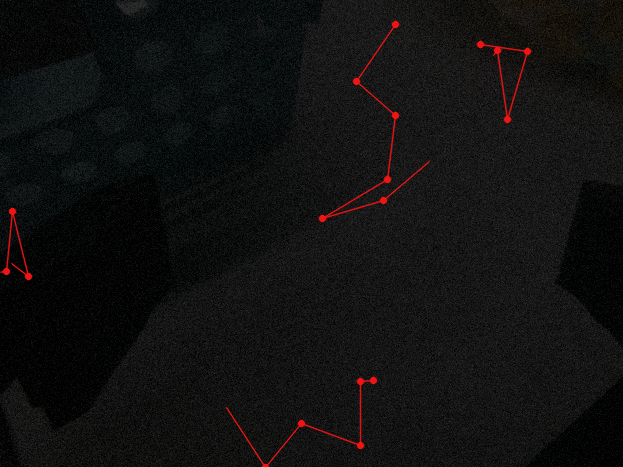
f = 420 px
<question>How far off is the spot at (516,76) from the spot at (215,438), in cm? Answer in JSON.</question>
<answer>{"estimate_cm": 19.0}</answer>
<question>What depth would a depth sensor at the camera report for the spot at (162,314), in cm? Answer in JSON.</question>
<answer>{"estimate_cm": 13.2}</answer>
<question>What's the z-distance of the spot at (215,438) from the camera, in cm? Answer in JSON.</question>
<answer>{"estimate_cm": 11.8}</answer>
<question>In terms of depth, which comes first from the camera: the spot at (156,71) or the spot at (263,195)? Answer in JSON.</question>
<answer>{"estimate": "spot at (156,71)"}</answer>
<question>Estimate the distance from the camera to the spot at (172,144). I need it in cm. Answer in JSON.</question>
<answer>{"estimate_cm": 13.6}</answer>
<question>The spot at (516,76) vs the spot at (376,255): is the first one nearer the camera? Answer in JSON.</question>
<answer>{"estimate": false}</answer>
